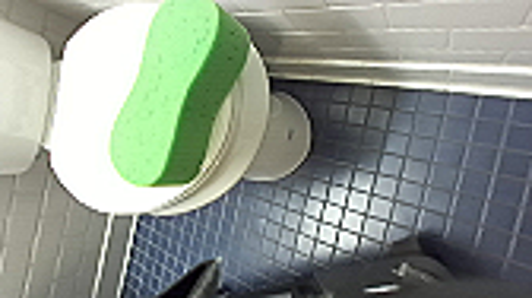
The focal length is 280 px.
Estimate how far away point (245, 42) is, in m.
0.327
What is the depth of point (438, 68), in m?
0.522
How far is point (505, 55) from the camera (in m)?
0.430
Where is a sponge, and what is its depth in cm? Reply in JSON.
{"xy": [197, 49], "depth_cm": 29.6}
